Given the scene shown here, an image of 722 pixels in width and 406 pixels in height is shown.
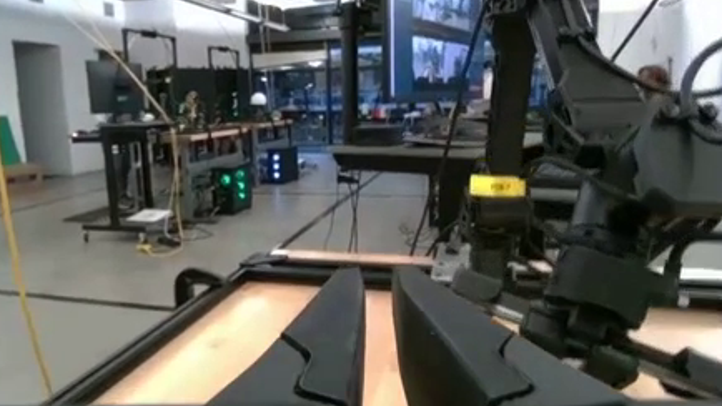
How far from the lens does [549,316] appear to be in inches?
14.58

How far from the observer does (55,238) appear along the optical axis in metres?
4.153

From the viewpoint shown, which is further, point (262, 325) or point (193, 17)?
point (193, 17)

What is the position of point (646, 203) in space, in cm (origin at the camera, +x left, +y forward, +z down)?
(-16.9, 33.2, 0.0)

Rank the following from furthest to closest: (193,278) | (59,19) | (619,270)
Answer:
(59,19) > (193,278) > (619,270)

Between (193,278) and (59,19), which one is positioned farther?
(59,19)

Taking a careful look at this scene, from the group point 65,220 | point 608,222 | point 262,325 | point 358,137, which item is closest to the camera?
point 608,222

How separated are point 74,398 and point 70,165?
6.195 metres

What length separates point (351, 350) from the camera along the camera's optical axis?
7.2 cm

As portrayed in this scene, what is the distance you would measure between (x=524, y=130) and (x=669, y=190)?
1.212ft

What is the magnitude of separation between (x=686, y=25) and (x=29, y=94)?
6.616m

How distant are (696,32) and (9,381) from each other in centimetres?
566.7

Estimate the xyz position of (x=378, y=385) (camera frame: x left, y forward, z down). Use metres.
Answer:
(-0.015, 0.516, 0.172)

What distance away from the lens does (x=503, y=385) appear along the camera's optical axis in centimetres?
6.3

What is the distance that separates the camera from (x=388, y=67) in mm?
1215

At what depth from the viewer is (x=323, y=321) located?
8.0 cm

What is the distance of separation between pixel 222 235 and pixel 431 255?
3486 mm

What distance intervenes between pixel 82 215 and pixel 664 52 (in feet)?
18.277

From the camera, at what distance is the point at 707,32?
15.888 ft

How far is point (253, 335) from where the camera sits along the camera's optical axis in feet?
2.041

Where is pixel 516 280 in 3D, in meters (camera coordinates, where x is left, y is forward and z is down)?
(-0.211, 0.756, 0.105)

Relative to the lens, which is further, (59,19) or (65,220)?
(59,19)

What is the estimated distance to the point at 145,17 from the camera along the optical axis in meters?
5.542
